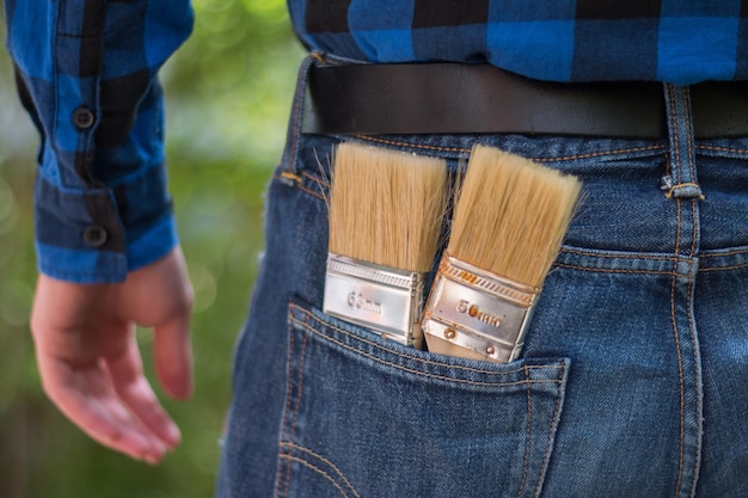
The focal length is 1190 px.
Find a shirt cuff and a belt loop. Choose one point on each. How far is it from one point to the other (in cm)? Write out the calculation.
Shirt cuff: at (103, 228), depth ~ 74.1 cm
Belt loop: at (296, 122), depth ~ 66.4 cm
Difference across the image ~ 13.8 cm
Depth difference = 74.1 - 66.4 = 7.7 cm
Straight-line distance = sqrt(difference across the image**2 + depth difference**2) = sqrt(13.8**2 + 7.7**2) = 15.8 cm
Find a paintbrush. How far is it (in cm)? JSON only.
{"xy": [496, 256], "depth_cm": 56.5}
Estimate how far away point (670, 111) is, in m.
0.578
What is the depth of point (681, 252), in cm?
57.1
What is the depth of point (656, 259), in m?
0.572
